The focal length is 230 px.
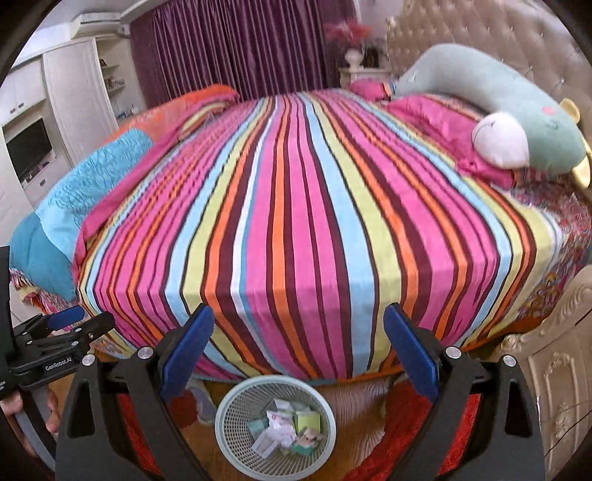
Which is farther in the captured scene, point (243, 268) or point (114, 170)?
point (114, 170)

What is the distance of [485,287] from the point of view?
0.860 ft

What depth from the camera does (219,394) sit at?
1.882ft

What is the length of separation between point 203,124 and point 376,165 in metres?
0.94

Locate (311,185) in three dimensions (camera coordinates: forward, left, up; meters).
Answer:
(0.408, -0.020, 0.107)

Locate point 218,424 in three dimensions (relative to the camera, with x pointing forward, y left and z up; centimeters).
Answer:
(33.8, 17.1, -37.9)

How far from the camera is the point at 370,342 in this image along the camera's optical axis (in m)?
0.33

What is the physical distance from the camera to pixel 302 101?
1063mm

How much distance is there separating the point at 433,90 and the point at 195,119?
105.7 centimetres

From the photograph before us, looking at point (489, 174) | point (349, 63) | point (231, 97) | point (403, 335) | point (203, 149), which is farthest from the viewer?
point (349, 63)

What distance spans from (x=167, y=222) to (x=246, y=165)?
0.23 metres

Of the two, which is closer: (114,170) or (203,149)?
(114,170)

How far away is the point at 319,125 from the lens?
67.0cm

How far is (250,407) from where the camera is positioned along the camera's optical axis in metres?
0.45

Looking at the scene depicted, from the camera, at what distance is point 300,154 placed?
515mm

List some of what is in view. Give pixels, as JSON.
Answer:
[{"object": "cream cabinet", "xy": [555, 370]}]

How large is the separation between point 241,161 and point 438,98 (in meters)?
0.72

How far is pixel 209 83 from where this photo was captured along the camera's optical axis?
215.8 cm
